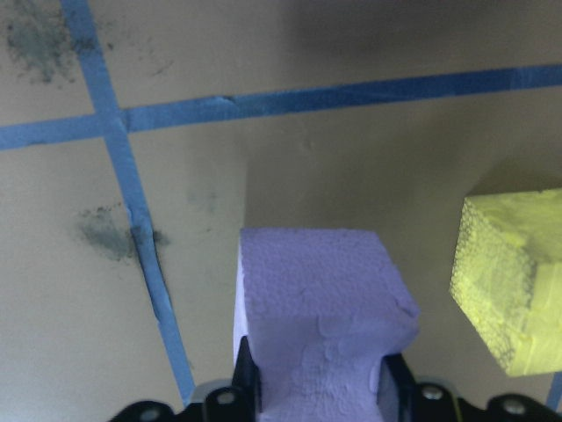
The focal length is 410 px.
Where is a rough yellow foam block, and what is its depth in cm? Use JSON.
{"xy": [506, 283], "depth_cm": 17.1}
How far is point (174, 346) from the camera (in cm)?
23.3
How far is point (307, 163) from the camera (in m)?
0.19
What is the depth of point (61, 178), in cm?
18.3
